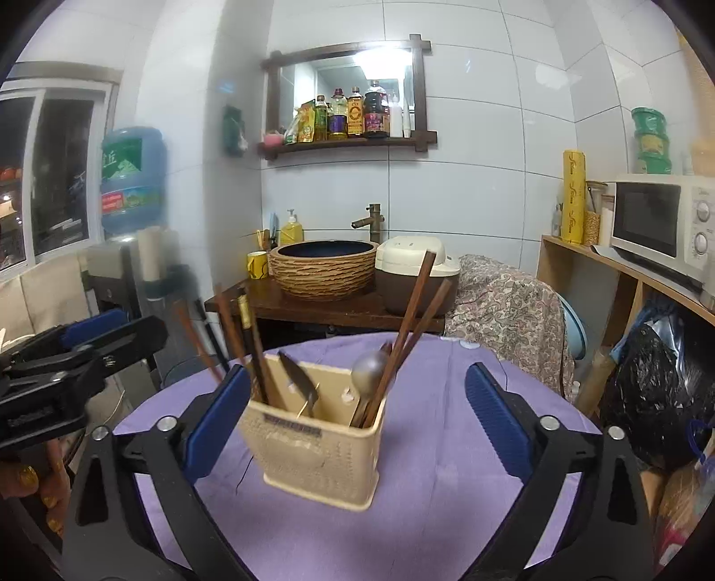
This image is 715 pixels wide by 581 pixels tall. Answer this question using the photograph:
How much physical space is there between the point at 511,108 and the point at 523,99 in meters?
0.086

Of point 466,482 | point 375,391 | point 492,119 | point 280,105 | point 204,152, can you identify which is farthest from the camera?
point 280,105

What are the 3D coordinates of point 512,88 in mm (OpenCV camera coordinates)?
(677, -876, 822)

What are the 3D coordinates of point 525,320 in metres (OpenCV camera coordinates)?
(0.473, 0.090, 0.671)

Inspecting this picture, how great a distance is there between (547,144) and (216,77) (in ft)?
4.544

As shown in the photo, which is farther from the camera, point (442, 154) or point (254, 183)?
point (254, 183)

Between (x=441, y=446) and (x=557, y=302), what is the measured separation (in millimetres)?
609

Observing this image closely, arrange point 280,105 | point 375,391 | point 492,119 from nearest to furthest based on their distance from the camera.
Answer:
point 375,391 → point 492,119 → point 280,105

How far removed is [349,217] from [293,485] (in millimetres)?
1047

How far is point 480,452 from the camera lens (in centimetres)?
29.3

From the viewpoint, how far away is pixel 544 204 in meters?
0.961

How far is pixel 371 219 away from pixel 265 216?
529 mm

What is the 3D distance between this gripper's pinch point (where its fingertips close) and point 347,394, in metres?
0.140

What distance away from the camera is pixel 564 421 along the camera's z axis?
0.302 m

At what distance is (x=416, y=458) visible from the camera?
0.981 feet

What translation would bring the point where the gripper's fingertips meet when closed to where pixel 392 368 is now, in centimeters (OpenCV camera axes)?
(2.6, 2.7, 8.1)

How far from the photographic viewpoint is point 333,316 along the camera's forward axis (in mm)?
772

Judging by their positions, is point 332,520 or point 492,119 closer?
point 332,520

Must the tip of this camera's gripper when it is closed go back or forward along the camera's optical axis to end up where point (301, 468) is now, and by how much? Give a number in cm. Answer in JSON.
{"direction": "forward", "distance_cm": 9.3}

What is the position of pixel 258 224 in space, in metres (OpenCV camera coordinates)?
(-0.459, -0.298, 1.195)

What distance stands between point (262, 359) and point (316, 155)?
1.060 meters

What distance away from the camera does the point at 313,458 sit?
205 millimetres

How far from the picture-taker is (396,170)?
41.52 inches

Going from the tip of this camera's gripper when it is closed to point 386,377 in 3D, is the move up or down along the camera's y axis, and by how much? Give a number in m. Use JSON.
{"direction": "down", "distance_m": 0.034}

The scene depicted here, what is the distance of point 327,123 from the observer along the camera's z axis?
976mm

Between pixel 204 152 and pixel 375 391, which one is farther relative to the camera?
pixel 204 152

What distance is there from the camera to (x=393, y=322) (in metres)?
0.738
